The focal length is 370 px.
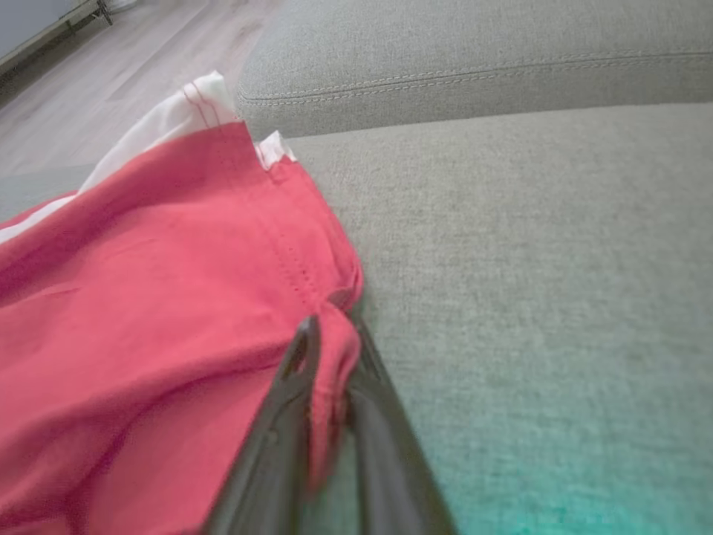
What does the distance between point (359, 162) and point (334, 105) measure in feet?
0.63

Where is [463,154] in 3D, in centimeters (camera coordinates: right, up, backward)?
(4.5, 4.7, -16.2)

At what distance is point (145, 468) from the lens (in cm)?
8.2

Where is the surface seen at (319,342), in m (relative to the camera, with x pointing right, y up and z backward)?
(-0.009, -0.018, -0.087)

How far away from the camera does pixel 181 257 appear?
0.415 feet

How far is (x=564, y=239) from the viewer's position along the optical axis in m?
0.12

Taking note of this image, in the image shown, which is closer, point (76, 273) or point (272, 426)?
point (272, 426)

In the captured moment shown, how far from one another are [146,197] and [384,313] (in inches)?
4.38

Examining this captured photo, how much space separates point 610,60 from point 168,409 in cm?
36.4

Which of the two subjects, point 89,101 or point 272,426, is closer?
point 272,426

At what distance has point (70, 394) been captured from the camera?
0.09 meters

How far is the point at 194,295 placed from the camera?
0.374 ft

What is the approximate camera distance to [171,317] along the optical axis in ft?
0.35

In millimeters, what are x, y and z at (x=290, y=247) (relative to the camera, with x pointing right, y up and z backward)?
(-22, 7, -122)

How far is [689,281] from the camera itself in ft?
0.33

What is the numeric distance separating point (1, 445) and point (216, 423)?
2.19 inches

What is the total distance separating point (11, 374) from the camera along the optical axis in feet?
0.33

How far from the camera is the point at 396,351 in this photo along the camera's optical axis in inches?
3.80

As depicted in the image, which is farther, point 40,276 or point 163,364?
point 40,276

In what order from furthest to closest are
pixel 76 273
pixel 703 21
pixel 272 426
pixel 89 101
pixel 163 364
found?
pixel 89 101 > pixel 703 21 > pixel 76 273 > pixel 163 364 > pixel 272 426

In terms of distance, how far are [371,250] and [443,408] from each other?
0.190 ft

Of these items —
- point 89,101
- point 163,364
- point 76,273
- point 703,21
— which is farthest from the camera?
point 89,101

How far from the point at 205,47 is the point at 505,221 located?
6.038 ft
